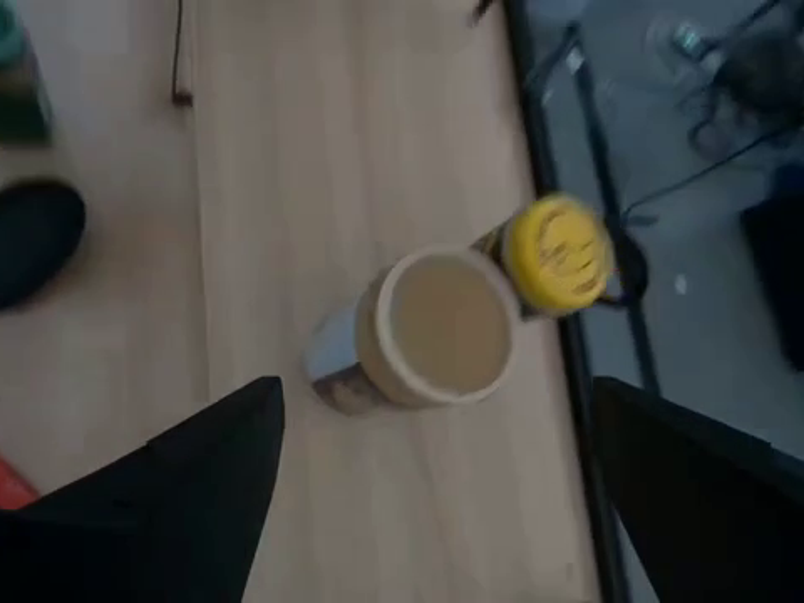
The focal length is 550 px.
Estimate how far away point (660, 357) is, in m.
1.635
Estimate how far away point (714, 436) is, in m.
0.077
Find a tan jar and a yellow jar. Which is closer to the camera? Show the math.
Tan jar: pixel (429, 329), depth: about 20.0 cm
Yellow jar: pixel (558, 257), depth: about 23.1 cm
Depths: 20.0 < 23.1
Closer: tan jar
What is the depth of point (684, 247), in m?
1.785
